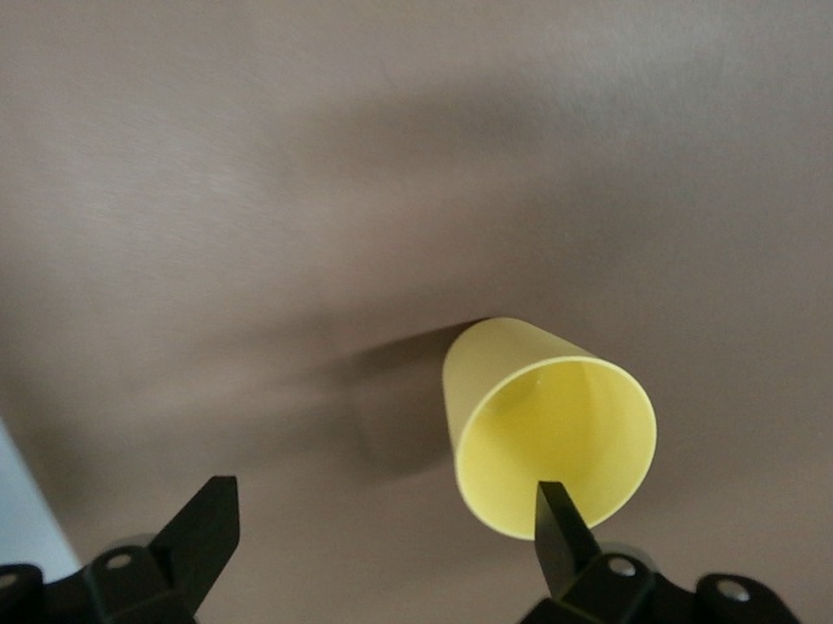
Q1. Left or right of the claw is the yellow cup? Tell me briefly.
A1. For alignment with the yellow cup, the direction of travel is right.

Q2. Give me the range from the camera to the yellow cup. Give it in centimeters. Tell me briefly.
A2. Looking through the camera, the yellow cup is about 25.4 centimetres away.

